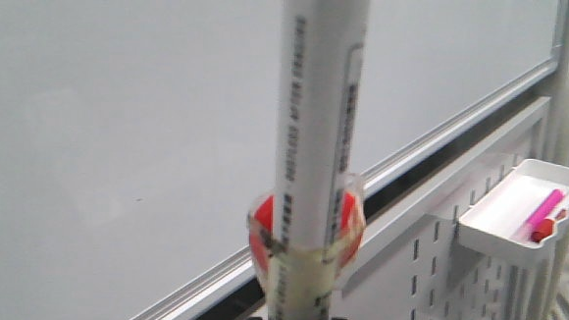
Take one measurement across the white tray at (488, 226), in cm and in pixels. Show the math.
Actual span ~ 9.8 cm
Edge pixels: (496, 187), (563, 233)
Span in the image = sqrt((563 - 496)**2 + (233 - 187)**2) = 81 px
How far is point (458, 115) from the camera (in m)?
0.441
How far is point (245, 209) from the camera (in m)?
0.268
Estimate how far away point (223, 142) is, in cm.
24.4
